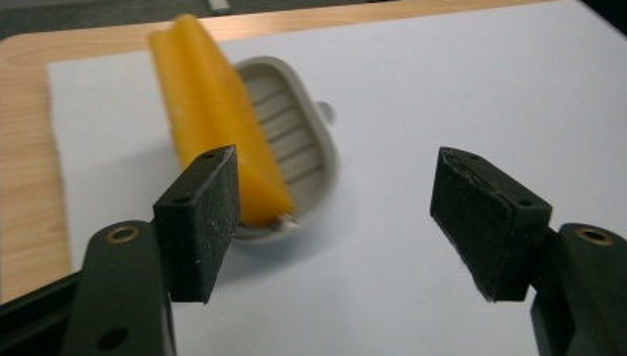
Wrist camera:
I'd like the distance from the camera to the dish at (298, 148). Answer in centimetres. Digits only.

21.8

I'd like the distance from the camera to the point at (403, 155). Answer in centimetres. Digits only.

27.6

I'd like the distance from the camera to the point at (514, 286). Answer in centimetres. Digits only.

7.8

